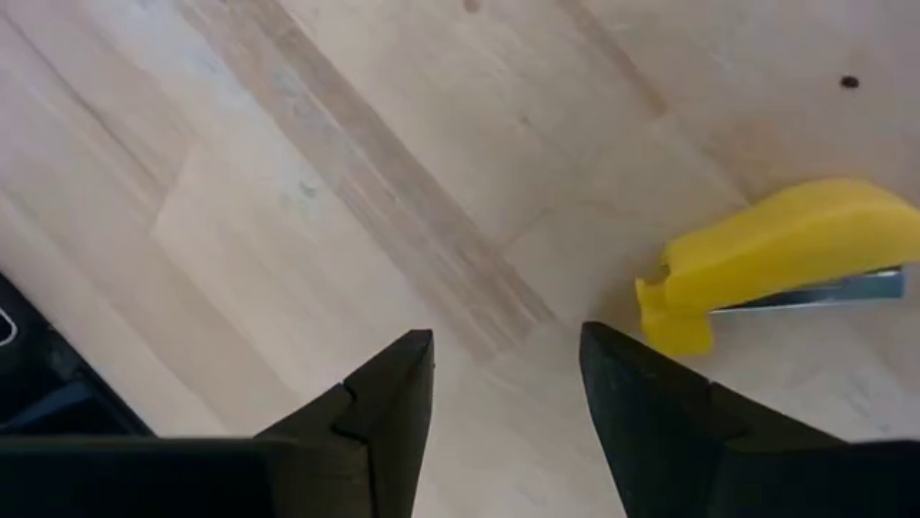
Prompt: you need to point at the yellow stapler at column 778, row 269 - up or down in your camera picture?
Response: Up

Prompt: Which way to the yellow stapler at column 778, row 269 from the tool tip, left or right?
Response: Right

